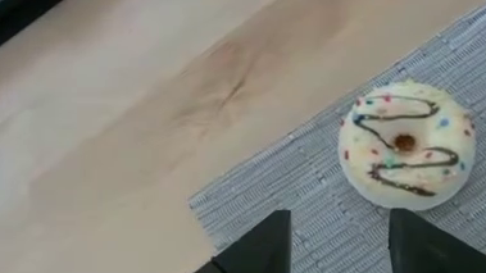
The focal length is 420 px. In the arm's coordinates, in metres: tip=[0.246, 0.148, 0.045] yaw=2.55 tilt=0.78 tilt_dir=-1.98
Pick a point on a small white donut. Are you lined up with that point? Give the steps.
Small white donut: at (407, 130)
Where the gripper would land, going straight down: (357, 263)
Gap right in the image ≈ 0.021 m
Gap up in the image ≈ 0.042 m
Image right, in the arm's axes = (cos(yaw), sin(yaw)) = (cos(2.55), sin(2.55)) = (-0.830, 0.558)
Image up, in the arm's axes = (-sin(yaw), cos(yaw)) = (-0.558, -0.830)
Move = gap right * image right + gap up * image up = 0.021 * (-0.830, 0.558) + 0.042 * (-0.558, -0.830) = (-0.041, -0.023) m
New position = tip + move = (0.246, 0.148) + (-0.041, -0.023) = (0.205, 0.125) m
Length of the move = sqrt((-0.041)^2 + (-0.023)^2) = 0.047 m
Lined up (within 0.02 m)? 0.047 >= 0.02, so no
